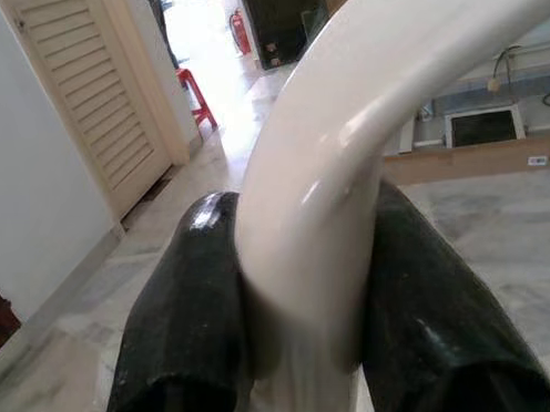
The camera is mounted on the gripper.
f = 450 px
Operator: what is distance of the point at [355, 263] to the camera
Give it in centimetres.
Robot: Approximately 6.3 cm
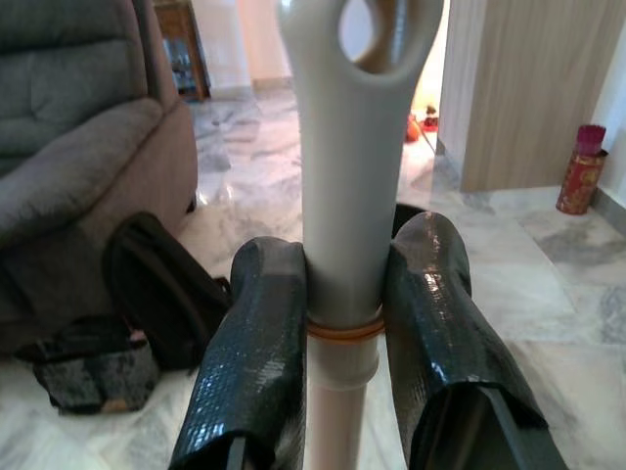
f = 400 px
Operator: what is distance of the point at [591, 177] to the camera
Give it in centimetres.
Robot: Approximately 139.4 cm
